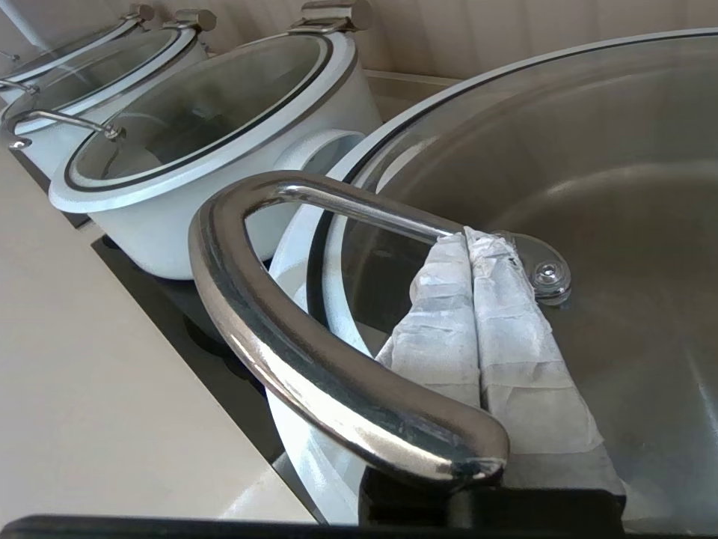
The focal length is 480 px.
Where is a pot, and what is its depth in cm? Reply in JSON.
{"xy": [266, 118], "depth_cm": 40.4}
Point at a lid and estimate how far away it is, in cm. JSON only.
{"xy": [233, 99], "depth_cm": 57.4}
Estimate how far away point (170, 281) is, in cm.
49.5
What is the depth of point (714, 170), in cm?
28.5
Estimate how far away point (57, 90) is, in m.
0.735
